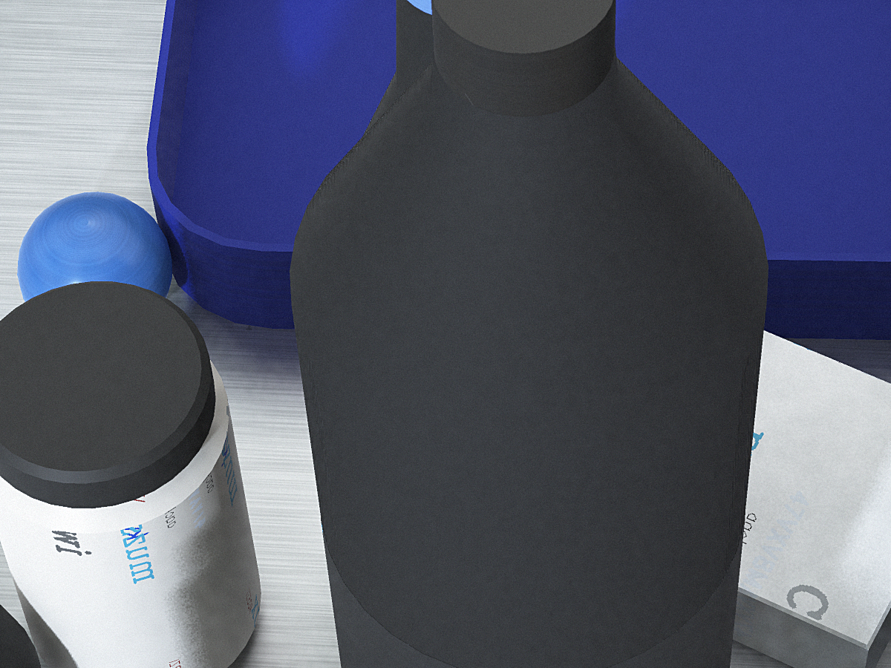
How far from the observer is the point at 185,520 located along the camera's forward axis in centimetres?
66.4

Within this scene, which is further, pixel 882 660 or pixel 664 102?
pixel 664 102

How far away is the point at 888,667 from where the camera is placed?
0.73 meters

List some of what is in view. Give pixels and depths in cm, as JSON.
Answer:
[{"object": "ball", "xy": [93, 246], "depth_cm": 76.4}]

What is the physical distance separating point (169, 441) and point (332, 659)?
11.5cm

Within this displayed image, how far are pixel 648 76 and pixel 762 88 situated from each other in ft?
0.11

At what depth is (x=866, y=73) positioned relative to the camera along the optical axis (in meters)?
0.84

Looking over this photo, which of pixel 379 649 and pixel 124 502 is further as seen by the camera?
pixel 124 502

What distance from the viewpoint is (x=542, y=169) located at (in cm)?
46.7

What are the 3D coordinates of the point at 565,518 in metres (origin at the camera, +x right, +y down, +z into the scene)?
(0.022, 0.033, 0.507)

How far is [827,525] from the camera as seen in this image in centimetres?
72.2

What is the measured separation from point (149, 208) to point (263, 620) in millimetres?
142

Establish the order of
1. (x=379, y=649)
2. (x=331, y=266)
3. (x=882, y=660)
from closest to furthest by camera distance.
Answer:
(x=331, y=266) → (x=379, y=649) → (x=882, y=660)

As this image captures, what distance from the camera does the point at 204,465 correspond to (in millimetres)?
661

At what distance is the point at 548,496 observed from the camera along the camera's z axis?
0.50m

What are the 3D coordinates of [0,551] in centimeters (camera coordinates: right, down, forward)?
(-12.0, 5.9, 75.8)

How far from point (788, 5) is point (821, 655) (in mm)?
228

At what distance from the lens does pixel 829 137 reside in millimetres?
825
